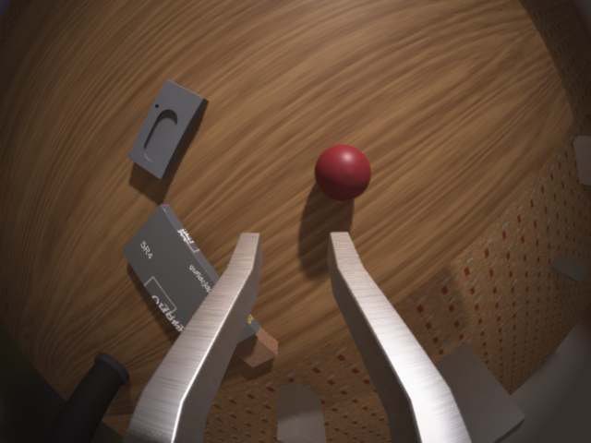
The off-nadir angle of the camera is 14 degrees.
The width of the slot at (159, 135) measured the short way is 3 cm.
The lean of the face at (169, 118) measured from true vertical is 90 degrees.
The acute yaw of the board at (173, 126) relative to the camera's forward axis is 37 degrees.
